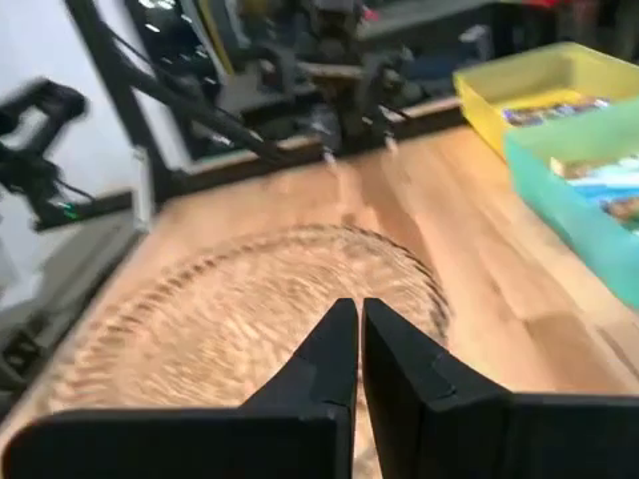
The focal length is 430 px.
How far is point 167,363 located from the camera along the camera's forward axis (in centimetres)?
38.2

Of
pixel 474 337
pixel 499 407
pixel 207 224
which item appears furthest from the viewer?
pixel 207 224

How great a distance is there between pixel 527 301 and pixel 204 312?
0.958 ft

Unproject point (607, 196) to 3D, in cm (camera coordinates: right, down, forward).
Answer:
(26.9, -4.0, 42.1)

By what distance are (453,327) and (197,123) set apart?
57.6 cm

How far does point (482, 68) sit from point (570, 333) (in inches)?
20.75

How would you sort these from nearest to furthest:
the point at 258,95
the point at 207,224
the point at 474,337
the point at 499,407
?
the point at 499,407, the point at 474,337, the point at 207,224, the point at 258,95

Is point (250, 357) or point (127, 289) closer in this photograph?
point (250, 357)

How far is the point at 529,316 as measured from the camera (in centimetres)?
34.2

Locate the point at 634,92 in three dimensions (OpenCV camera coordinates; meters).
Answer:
(0.396, -0.185, 0.567)

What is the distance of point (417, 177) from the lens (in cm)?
62.1

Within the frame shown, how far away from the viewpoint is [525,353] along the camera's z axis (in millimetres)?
311

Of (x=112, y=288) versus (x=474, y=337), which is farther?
(x=112, y=288)

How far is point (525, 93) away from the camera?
0.72 meters

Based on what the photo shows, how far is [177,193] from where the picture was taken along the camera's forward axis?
2.629 ft

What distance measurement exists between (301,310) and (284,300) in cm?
2.8

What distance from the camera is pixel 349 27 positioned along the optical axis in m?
0.55

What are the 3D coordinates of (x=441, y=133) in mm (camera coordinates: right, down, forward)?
(206, -179, 762)

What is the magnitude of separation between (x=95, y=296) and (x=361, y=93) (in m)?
0.41

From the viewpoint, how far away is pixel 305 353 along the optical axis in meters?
0.08

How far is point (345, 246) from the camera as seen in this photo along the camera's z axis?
19.20 inches

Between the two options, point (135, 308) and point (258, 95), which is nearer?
point (135, 308)

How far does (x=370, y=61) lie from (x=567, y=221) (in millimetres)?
294
